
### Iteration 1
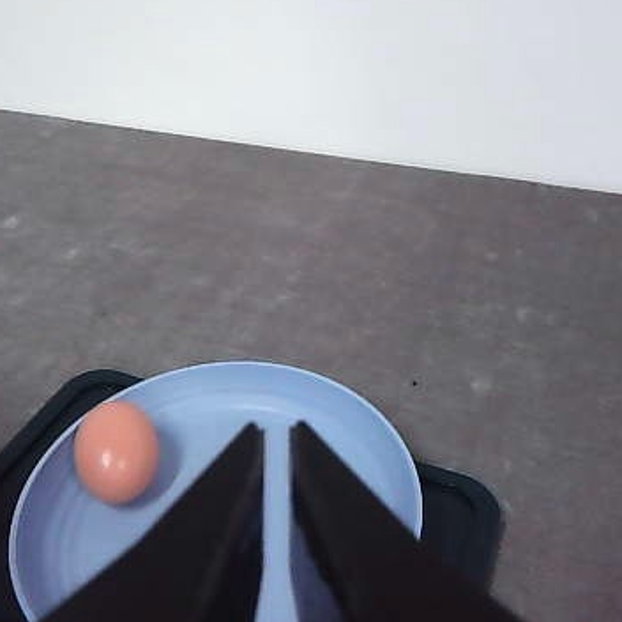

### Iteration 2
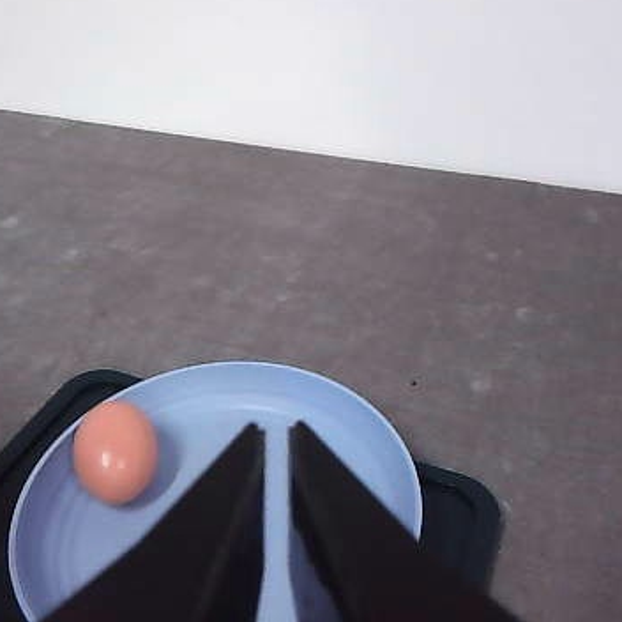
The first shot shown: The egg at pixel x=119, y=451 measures 0.044 m across.
